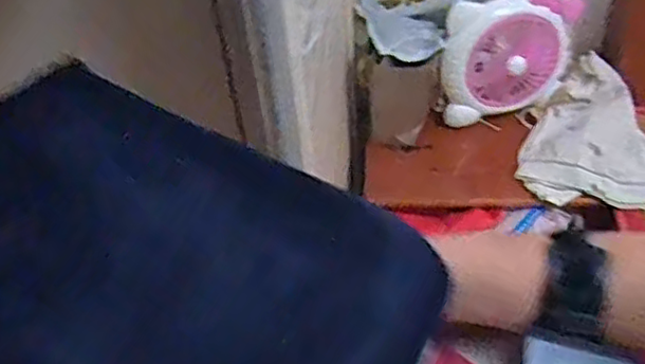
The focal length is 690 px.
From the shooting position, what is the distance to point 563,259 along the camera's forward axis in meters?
0.401

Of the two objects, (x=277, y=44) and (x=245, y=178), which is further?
(x=277, y=44)

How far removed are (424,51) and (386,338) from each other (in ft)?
3.204

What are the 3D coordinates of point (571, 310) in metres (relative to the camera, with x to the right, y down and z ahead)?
(0.144, 0.075, 0.395)

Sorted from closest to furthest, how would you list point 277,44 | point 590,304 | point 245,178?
point 245,178 < point 590,304 < point 277,44

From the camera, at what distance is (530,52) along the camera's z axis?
1.293 metres

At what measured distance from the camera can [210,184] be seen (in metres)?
0.336

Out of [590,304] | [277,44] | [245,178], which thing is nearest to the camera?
[245,178]

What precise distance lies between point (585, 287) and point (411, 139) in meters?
0.929

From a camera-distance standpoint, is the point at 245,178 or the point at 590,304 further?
the point at 590,304

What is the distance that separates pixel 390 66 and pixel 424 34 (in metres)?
0.092

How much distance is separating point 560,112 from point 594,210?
207 mm

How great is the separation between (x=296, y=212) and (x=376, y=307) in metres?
0.061

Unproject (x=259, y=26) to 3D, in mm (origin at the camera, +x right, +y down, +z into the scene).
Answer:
(-48, -119, 526)

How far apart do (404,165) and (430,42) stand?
0.239 metres

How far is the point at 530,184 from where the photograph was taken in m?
1.224

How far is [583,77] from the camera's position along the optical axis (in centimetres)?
130.8

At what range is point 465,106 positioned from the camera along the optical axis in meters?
1.325

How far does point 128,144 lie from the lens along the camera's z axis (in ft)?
1.132

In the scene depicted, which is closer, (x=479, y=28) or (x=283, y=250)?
(x=283, y=250)

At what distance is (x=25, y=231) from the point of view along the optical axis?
32.7cm

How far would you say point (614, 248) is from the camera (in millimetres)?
406

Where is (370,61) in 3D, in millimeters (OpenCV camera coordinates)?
(87, -218, 1243)
